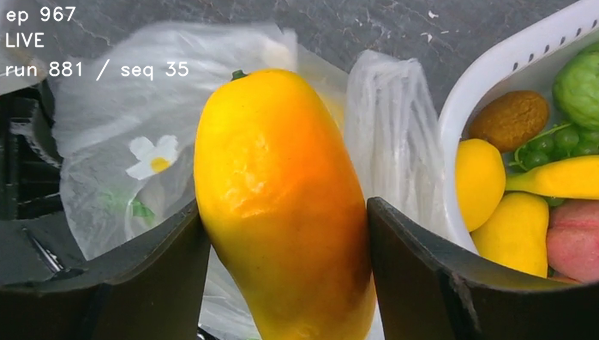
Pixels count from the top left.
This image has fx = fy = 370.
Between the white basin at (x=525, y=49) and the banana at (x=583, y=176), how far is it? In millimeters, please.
134

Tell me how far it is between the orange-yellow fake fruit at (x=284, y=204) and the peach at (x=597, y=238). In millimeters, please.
306

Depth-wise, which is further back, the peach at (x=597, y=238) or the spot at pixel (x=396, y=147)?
peach at (x=597, y=238)

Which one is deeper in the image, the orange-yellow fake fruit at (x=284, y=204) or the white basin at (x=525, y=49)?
white basin

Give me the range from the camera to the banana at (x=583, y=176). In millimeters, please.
292

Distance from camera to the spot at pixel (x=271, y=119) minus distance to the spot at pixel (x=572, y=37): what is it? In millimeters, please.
-114

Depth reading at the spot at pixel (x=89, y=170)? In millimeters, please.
210

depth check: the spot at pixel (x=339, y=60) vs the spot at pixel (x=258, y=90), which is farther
spot at pixel (x=339, y=60)

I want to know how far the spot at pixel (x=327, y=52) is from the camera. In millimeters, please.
375

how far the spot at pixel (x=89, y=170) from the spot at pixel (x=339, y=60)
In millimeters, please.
256

